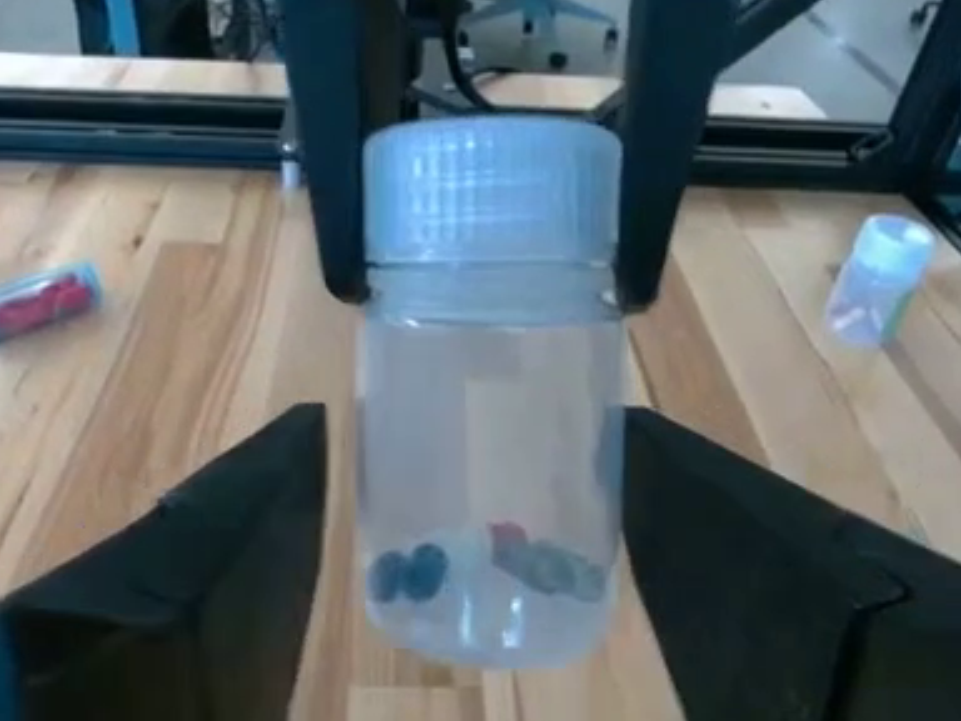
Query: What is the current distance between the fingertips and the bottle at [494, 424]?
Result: around 0.017 m
